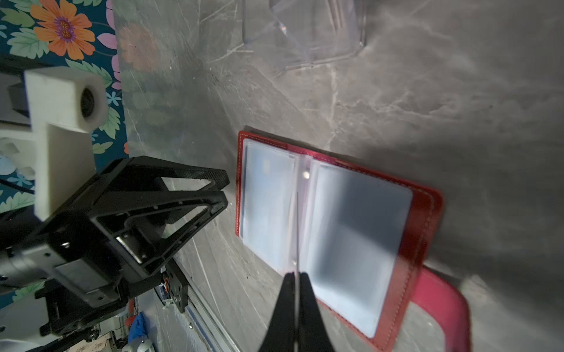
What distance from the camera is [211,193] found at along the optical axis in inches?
6.76

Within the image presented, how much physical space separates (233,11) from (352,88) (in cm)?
13.4

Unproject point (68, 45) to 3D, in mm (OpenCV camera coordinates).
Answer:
(-501, -260, 440)

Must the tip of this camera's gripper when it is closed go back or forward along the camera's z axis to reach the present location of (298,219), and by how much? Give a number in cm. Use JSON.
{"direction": "forward", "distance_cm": 5.6}

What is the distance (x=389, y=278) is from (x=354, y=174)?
60 mm

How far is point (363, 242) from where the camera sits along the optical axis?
0.12 m

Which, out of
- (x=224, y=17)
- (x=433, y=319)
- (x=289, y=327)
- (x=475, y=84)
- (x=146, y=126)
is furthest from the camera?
(x=146, y=126)

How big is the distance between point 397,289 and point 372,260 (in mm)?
19

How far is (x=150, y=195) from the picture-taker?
150mm

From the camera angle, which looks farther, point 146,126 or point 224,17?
point 146,126

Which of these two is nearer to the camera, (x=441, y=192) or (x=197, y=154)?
(x=441, y=192)

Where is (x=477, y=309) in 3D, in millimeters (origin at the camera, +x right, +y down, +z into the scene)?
(86, 61, 93)

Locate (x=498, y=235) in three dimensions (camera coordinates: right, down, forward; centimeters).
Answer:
(8.7, 2.6, 8.4)

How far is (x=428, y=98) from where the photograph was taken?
93mm

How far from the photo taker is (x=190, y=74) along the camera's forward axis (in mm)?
238

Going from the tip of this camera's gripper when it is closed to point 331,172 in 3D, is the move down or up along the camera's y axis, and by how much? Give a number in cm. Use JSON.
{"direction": "up", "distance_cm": 4.9}

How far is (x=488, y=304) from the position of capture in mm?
90

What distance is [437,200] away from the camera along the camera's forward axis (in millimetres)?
96

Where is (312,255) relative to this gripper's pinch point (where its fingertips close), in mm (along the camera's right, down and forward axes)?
(15, 9, 54)

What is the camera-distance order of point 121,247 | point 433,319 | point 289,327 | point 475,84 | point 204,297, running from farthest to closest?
1. point 204,297
2. point 121,247
3. point 433,319
4. point 475,84
5. point 289,327

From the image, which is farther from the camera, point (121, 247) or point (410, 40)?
point (121, 247)

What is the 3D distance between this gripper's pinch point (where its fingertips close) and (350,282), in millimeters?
58

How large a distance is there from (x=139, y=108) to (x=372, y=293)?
48.9cm

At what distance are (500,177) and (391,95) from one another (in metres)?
0.06

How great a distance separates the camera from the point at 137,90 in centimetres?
38.3

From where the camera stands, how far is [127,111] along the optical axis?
0.45m

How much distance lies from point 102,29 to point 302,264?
670 mm
